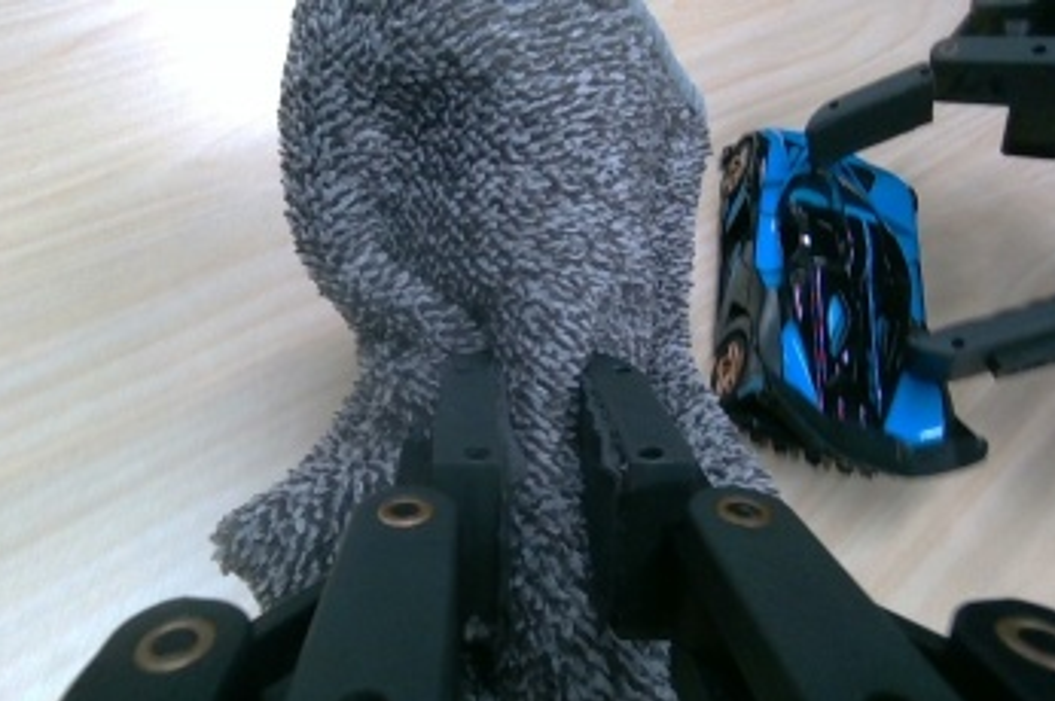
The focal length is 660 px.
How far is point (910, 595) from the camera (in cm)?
19.4
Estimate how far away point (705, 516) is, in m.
0.07
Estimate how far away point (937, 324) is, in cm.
24.8
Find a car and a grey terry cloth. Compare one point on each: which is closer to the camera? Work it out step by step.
Car: at (821, 303), depth ≈ 20.3 cm
Grey terry cloth: at (492, 123), depth ≈ 8.7 cm
Compare the depths: 8.7 < 20.3
Closer: grey terry cloth
